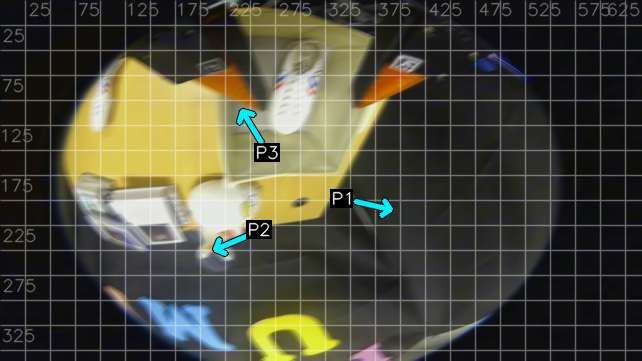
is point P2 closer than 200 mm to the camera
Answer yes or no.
No.
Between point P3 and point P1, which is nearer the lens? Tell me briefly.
Of point P1 and point P3, nearest the camera position is point P3.
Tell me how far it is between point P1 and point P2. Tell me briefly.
The Euclidean distance from point P1 to point P2 measures 783 mm.
